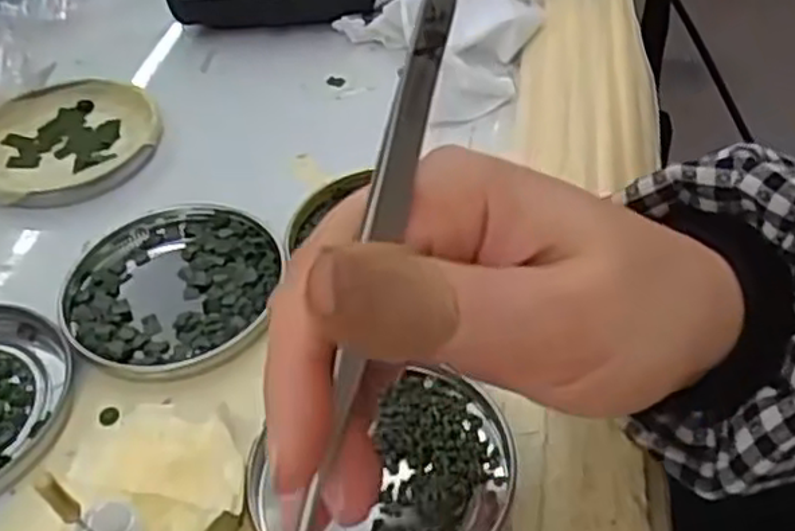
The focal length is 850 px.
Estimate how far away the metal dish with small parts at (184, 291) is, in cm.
31.7
